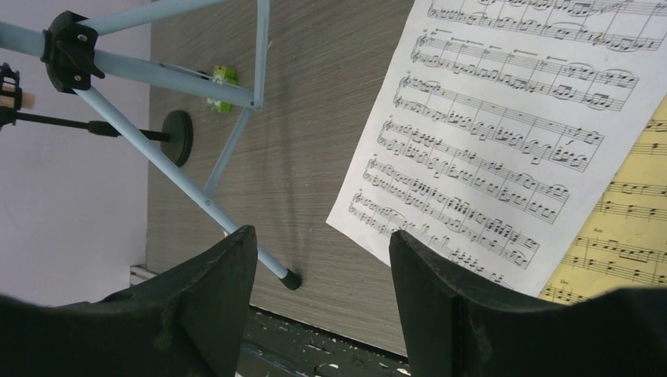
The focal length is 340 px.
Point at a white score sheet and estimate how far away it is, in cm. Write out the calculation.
Location: (503, 141)
Edges: (385, 75), (618, 168)
Apparent span = √((618 - 385)² + (168 - 75)²) = 251 px
True span ≈ 20.9 cm
Depth = focal length · true span / apparent span = 340 · 20.9 / 251 = 28.3 cm
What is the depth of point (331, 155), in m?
0.399
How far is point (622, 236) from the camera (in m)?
0.224
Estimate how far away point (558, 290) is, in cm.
24.7
